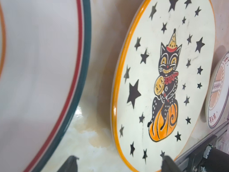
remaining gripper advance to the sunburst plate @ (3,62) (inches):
0.5
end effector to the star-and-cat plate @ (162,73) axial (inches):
4.1
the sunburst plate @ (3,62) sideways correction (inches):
left by 2.3
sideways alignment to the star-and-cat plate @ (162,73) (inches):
right by 2.2
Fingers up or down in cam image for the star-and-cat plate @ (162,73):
up
